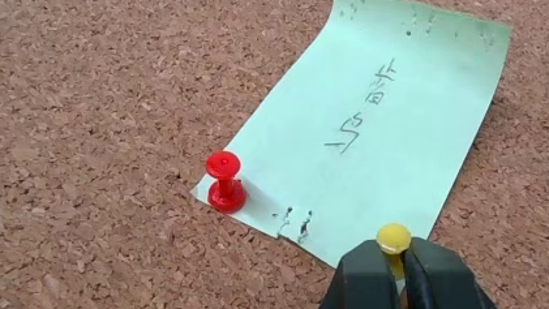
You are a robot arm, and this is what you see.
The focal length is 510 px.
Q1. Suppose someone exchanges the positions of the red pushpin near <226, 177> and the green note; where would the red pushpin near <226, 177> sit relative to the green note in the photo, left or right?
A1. right

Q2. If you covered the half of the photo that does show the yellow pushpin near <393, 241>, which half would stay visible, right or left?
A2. left

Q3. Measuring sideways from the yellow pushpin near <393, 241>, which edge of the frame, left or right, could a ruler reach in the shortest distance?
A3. right

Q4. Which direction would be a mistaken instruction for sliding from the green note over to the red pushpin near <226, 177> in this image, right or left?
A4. right

